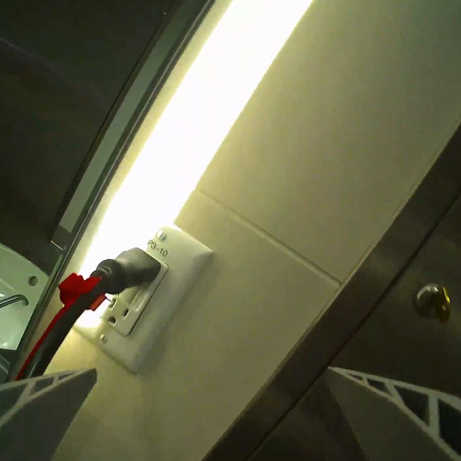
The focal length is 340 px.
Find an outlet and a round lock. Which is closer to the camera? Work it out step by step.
Outlet: pixel (152, 300), depth ~ 22.3 cm
Round lock: pixel (431, 302), depth ~ 18.8 cm
Depths: 18.8 < 22.3
Answer: round lock
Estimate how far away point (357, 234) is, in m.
0.194
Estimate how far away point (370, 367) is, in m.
0.203
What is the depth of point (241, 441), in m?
0.225
